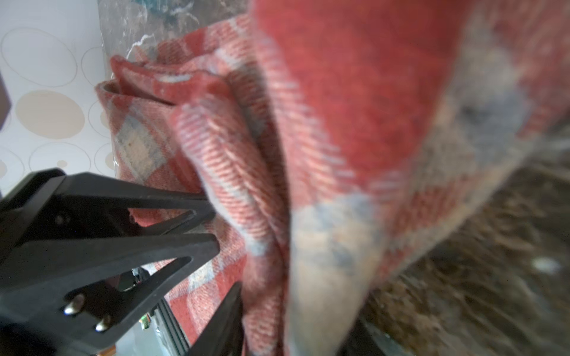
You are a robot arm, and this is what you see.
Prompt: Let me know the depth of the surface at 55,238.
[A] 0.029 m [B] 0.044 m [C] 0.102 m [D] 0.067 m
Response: [C] 0.102 m

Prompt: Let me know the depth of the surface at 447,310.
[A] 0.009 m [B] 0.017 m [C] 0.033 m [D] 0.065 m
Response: [D] 0.065 m

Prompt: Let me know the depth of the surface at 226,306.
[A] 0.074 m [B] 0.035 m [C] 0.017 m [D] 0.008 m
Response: [A] 0.074 m

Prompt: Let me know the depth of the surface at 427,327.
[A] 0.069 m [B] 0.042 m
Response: [A] 0.069 m

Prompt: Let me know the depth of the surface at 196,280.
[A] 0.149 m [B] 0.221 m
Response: [A] 0.149 m

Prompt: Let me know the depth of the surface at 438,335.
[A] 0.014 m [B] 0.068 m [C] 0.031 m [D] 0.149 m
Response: [B] 0.068 m

